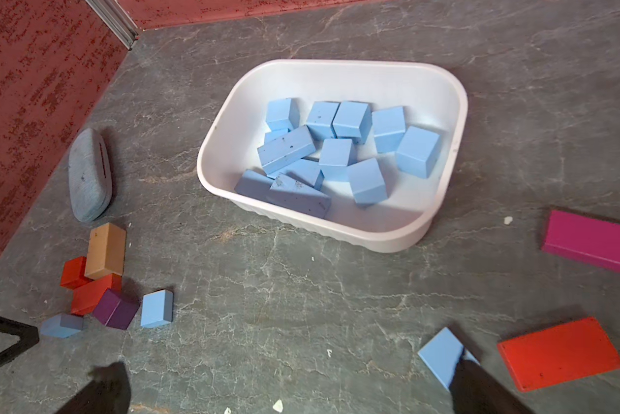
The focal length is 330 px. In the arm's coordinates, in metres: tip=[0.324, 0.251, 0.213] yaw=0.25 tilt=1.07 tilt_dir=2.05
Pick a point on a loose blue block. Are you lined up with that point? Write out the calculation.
Loose blue block: at (439, 354)
Spot straight below the gripper: (387, 408)
Error right in the picture ≈ 0.043 m
Error up in the picture ≈ 0.031 m
Picture right, in the arm's axes = (cos(yaw), sin(yaw)) = (cos(0.25), sin(0.25)) = (0.969, 0.247)
Picture up, in the arm's axes = (-sin(yaw), cos(yaw)) = (-0.247, 0.969)
Move = error right × picture right + error up × picture up = 0.043 × (0.969, 0.247) + 0.031 × (-0.247, 0.969) = (0.034, 0.041) m
New position = tip + move = (0.324, 0.251) + (0.034, 0.041) = (0.358, 0.292) m
Distance to move = √(0.034² + 0.041²) = 0.053 m
Lined up (within 0.02 m)? 0.053 ≥ 0.02, so no
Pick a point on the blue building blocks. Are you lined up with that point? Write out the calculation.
Blue building blocks: at (335, 152)
Spot straight below the gripper: (387, 408)
Error right in the picture ≈ -0.015 m
Error up in the picture ≈ 0.204 m
Picture right, in the arm's axes = (cos(yaw), sin(yaw)) = (cos(0.25), sin(0.25)) = (0.969, 0.247)
Picture up, in the arm's axes = (-sin(yaw), cos(yaw)) = (-0.247, 0.969)
Move = error right × picture right + error up × picture up = -0.015 × (0.969, 0.247) + 0.204 × (-0.247, 0.969) = (-0.065, 0.194) m
New position = tip + move = (0.324, 0.251) + (-0.065, 0.194) = (0.259, 0.445) m
Distance to move = √((-0.065)² + 0.194²) = 0.205 m
Lined up (within 0.02 m)? 0.205 ≥ 0.02, so no
